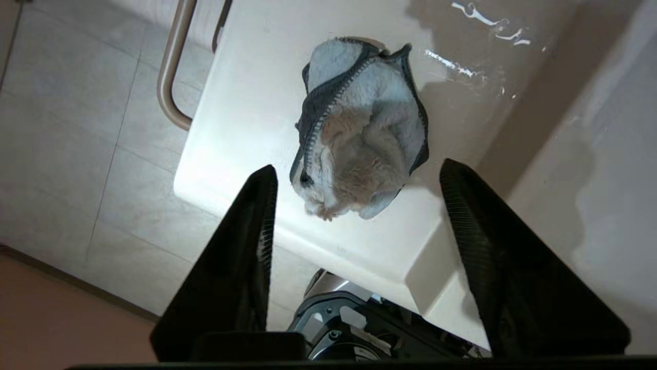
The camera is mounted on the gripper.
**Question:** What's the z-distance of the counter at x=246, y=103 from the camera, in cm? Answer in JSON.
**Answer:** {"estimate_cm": 25.9}

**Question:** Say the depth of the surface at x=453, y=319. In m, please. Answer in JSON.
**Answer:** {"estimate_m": 0.223}

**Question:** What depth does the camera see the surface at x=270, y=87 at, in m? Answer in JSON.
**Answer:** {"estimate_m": 0.255}

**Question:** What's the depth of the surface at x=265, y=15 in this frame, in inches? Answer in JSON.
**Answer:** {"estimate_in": 9.6}

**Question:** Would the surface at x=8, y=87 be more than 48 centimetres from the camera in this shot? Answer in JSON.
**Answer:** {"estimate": true}

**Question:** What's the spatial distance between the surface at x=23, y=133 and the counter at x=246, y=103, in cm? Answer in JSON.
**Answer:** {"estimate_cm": 144.1}

